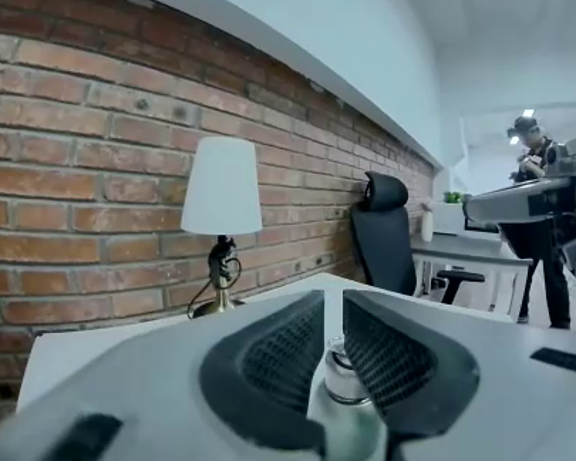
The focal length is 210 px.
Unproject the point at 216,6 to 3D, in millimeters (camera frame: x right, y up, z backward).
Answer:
(-178, 444, -304)

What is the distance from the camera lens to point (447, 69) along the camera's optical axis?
5.308ft

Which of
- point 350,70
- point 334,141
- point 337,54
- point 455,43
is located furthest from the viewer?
point 455,43

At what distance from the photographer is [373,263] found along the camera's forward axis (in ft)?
2.665

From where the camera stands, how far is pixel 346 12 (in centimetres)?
50.3

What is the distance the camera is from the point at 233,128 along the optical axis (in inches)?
20.12

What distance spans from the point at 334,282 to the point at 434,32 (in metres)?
2.827

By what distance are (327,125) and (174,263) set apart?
2.173 ft

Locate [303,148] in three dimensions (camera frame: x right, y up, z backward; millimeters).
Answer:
(45, 267, -674)

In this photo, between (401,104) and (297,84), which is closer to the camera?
(297,84)

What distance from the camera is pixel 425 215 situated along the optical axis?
1.243m

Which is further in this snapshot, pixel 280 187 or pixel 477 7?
pixel 477 7

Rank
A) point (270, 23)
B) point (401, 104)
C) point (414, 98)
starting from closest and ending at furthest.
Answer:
point (270, 23) → point (401, 104) → point (414, 98)

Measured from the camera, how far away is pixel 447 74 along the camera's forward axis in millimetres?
1642

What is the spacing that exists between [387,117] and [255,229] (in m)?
0.810

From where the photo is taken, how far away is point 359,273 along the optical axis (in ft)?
3.354

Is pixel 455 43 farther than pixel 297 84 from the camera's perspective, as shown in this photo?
Yes

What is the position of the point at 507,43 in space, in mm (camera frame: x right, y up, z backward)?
(2351, 2009, -1020)

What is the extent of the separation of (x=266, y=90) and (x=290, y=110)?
4.10 inches

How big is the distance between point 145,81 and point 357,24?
0.750m

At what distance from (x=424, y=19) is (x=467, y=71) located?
0.828 m

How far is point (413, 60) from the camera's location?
0.992m

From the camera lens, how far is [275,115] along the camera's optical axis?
579 mm
